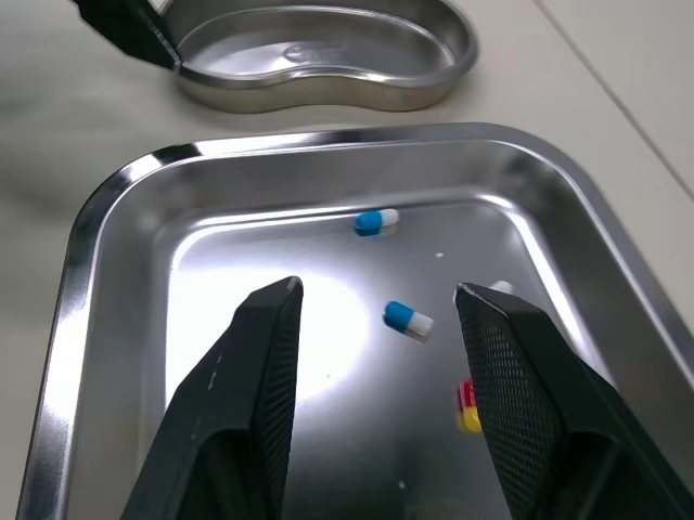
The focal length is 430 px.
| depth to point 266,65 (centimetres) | 25 |
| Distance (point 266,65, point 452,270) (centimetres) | 17 |
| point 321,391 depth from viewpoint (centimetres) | 15 |
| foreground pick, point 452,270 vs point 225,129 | point 452,270 |
